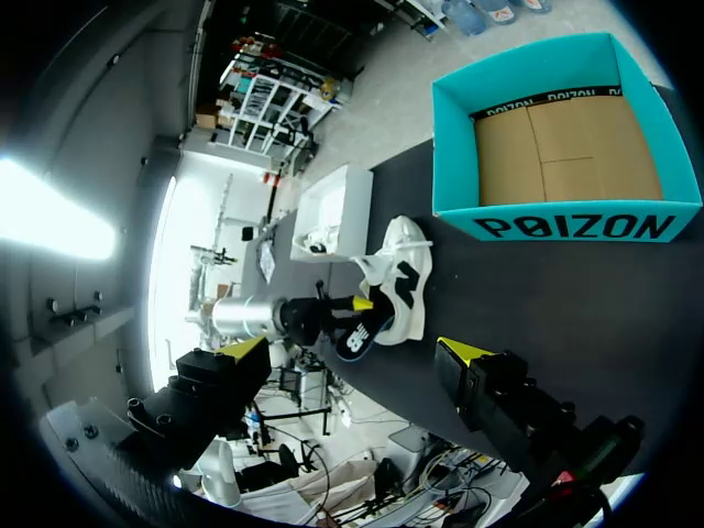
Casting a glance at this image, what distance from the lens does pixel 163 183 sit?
3421 millimetres

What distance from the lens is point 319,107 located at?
3084 millimetres

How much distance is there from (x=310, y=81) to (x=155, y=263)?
4275 millimetres

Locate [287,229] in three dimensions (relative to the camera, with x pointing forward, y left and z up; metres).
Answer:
(1.383, 0.407, 0.185)

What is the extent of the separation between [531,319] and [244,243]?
4966mm

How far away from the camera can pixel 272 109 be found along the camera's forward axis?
360.0 centimetres

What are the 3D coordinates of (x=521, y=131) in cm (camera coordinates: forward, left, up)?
(31.3, -32.6, 24.9)

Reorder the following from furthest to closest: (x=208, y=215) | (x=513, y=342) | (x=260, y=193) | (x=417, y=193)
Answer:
(x=260, y=193)
(x=208, y=215)
(x=417, y=193)
(x=513, y=342)

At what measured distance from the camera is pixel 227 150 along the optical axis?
4.238 m

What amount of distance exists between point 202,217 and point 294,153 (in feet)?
7.722

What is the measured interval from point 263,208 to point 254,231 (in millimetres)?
1443

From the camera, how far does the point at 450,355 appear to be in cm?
8.7

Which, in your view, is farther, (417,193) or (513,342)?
(417,193)

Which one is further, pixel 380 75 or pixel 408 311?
pixel 380 75

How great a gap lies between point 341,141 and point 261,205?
277.4cm

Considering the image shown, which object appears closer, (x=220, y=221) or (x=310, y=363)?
(x=310, y=363)

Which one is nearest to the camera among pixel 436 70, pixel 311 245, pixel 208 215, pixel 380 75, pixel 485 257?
pixel 485 257

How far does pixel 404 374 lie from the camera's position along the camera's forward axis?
0.492 metres

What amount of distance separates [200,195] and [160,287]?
2121 mm

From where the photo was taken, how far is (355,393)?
1778mm

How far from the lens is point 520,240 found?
326 millimetres

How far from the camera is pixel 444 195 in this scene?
1.073ft

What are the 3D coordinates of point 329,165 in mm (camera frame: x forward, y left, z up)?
(2972, 334, 1273)
